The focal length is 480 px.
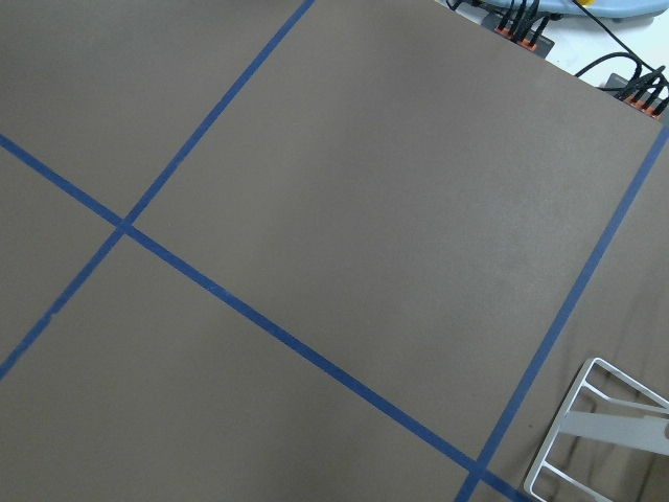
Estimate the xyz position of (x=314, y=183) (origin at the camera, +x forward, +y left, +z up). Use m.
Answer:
(0.483, 0.022, 0.066)

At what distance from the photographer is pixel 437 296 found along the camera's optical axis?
0.452 meters

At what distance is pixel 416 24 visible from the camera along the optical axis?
536mm

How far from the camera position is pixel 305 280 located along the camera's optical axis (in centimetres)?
45.5

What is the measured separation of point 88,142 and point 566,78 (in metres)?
0.506

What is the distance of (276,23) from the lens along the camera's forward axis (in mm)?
535

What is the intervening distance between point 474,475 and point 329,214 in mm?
265

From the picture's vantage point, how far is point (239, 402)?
0.425 meters

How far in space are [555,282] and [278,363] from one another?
27.0 cm

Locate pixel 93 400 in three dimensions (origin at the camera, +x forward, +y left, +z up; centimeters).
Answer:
(42.4, 21.3, -13.2)

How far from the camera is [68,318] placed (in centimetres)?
44.3

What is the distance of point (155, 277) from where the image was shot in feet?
1.493

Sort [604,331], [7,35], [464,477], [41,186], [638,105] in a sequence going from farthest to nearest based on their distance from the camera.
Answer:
[638,105], [7,35], [41,186], [604,331], [464,477]

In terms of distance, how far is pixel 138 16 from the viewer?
21.10 inches

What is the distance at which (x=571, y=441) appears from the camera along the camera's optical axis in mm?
417

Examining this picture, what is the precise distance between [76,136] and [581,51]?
62.0 cm

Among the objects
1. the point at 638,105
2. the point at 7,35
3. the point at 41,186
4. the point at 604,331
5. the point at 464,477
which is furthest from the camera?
the point at 638,105

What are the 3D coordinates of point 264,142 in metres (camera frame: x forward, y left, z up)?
(0.495, 0.072, 0.109)

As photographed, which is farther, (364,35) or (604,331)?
(364,35)

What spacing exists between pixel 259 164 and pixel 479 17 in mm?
385

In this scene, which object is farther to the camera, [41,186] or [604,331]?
[41,186]

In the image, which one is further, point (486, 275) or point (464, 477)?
point (486, 275)

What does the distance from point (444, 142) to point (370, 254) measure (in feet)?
0.468
